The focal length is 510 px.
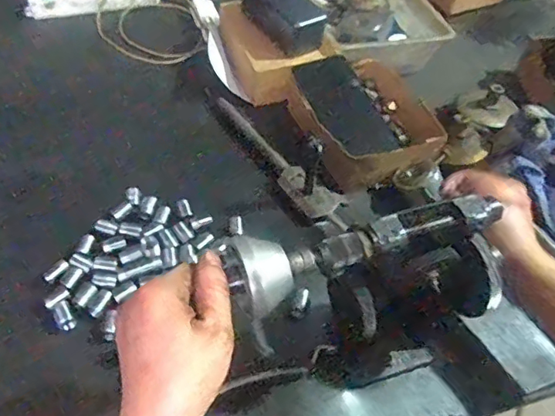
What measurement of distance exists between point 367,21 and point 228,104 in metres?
0.266

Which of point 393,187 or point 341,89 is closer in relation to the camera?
point 393,187

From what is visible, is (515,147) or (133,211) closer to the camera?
(133,211)

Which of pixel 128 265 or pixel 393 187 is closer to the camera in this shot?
pixel 128 265

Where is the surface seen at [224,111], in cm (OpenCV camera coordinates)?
(-7.0, -12.4, 65.5)

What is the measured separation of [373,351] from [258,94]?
13.97 inches

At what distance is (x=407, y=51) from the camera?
0.720m

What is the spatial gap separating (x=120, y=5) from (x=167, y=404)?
0.688 meters

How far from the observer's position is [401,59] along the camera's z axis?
0.722 metres

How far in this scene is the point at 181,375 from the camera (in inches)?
10.73

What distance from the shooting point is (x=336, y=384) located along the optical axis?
0.473 m

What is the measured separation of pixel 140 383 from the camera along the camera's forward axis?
280 millimetres

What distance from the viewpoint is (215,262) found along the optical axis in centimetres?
31.5

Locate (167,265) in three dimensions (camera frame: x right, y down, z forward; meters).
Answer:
(-0.110, 0.057, 0.503)

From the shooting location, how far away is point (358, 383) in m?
0.474

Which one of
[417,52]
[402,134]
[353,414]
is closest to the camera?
[353,414]

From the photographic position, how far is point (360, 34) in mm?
761

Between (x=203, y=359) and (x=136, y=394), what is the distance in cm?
4.3

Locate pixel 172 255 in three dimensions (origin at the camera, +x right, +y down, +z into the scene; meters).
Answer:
(-0.106, 0.048, 0.509)

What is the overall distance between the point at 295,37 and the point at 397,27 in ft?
0.632

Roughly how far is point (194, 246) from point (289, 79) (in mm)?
264

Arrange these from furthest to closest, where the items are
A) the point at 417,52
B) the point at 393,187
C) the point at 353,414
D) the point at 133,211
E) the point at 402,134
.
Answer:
the point at 417,52 → the point at 402,134 → the point at 393,187 → the point at 133,211 → the point at 353,414

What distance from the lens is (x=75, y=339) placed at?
44.6 cm
